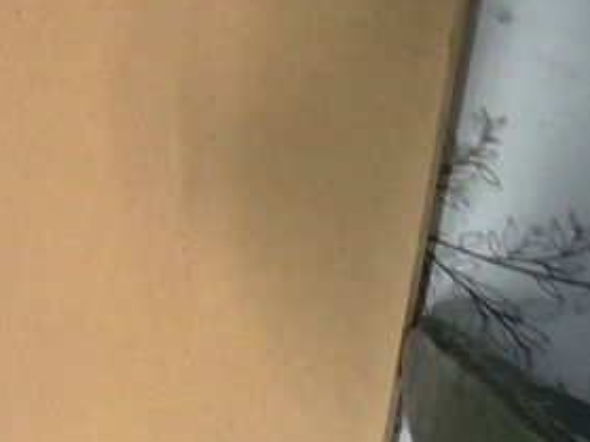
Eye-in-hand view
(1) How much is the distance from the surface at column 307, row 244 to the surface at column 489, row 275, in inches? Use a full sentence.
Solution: As the crow flies, the surface at column 307, row 244 to the surface at column 489, row 275 is 1.5 in.
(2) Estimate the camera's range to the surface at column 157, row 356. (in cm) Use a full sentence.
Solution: The z-distance from the camera to the surface at column 157, row 356 is 21.7 cm.
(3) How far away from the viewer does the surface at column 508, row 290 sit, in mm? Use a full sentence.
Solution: The surface at column 508, row 290 lies at roughly 139 mm from the camera.
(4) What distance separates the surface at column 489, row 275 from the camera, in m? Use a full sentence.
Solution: In camera coordinates, the surface at column 489, row 275 has a depth of 0.141 m.
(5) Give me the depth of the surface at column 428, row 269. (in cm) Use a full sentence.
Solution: Seen from the camera, the surface at column 428, row 269 lies at a depth of 14.9 cm.
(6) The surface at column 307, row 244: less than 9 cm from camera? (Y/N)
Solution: N
